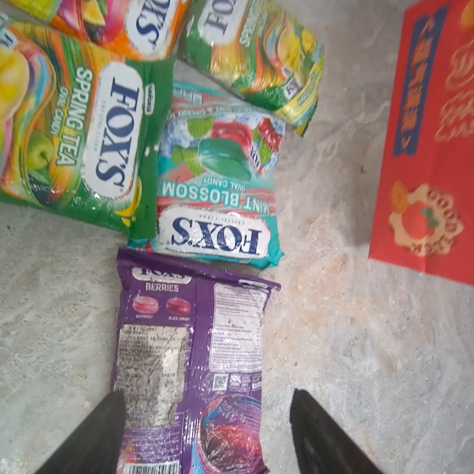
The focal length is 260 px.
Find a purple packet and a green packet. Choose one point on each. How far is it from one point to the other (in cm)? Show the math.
Purple packet: pixel (186, 372), depth ≈ 18.1 cm
Green packet: pixel (20, 115), depth ≈ 16.6 cm
Difference in the image plane ≈ 18.8 cm
Depth difference = 18.1 − 16.6 = 1.5 cm
Distance = √(difference in the image plane² + depth difference²) = √(18.8² + 1.5²) = 18.9 cm
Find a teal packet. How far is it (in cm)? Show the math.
Position in the image: (220, 145)
Opposite edges: (204, 259), (238, 100)
Apparent size = √((238 − 204)² + (259 − 100)²) = 163 px
Real size ≈ 13.3 cm
Distance from the camera = focal length × real size / apparent size = 260 × 13.3 / 163 = 21.2 cm
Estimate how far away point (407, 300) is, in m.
0.323
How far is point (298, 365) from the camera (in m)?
0.253
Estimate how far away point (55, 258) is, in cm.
19.0
